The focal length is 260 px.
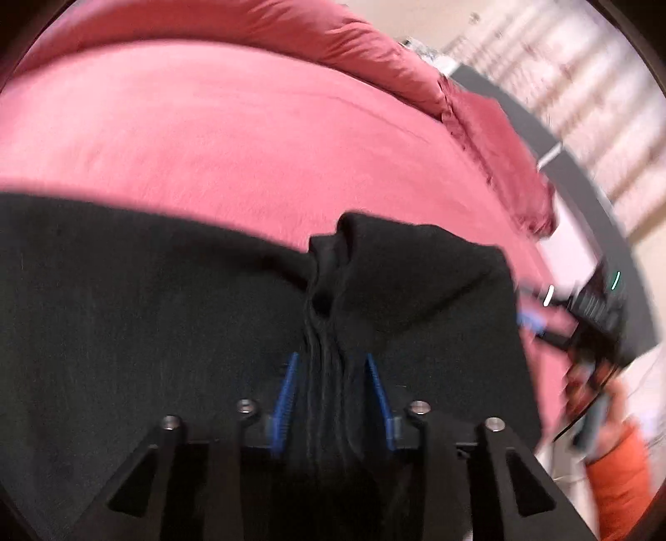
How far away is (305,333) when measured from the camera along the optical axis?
5.74 inches

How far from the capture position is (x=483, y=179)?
2.332ft

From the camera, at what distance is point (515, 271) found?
48.9cm

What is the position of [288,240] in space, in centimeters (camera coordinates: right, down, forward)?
(-3.4, -4.2, 20.4)

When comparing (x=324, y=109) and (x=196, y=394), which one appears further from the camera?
(x=324, y=109)

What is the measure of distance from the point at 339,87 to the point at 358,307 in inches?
22.55

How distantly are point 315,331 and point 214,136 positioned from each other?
9.04 inches

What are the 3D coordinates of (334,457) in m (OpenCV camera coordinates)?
(0.002, 0.073, 0.096)

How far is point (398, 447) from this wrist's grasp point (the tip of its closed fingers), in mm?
71

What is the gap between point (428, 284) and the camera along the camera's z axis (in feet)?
0.528

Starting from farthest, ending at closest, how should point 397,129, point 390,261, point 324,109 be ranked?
1. point 397,129
2. point 324,109
3. point 390,261

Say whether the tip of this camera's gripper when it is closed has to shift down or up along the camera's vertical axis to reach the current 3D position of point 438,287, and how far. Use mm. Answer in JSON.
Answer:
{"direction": "up", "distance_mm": 38}

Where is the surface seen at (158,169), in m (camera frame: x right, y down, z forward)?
(-0.150, -0.108, 0.167)

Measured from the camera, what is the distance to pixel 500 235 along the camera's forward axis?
525mm

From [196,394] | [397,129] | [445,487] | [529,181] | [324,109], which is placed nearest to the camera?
[445,487]

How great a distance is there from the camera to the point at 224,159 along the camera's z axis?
8.14 inches

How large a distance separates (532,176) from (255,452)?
1.209 m

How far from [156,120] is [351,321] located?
0.294m

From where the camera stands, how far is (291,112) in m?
0.303

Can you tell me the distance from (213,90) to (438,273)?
37.4 cm

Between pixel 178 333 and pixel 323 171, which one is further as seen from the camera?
pixel 323 171

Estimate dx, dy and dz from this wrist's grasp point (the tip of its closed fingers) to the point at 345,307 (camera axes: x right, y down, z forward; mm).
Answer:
(9, -26, 22)

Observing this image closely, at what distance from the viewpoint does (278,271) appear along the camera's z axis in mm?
161

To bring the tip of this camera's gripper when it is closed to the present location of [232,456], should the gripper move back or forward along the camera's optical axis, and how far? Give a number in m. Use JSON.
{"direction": "back", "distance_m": 0.077}

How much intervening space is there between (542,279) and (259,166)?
2.965 feet

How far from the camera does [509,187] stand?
713mm
